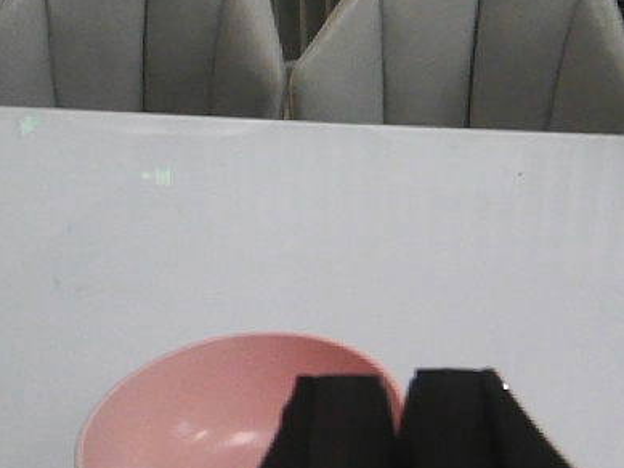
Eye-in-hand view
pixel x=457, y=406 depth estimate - 106 mm
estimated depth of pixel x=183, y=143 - 846 mm
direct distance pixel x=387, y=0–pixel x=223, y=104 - 281 mm
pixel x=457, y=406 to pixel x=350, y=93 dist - 1033 mm
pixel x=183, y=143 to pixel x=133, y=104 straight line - 449 mm
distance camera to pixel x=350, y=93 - 1114 mm
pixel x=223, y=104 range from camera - 1165 mm
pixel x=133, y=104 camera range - 1258 mm
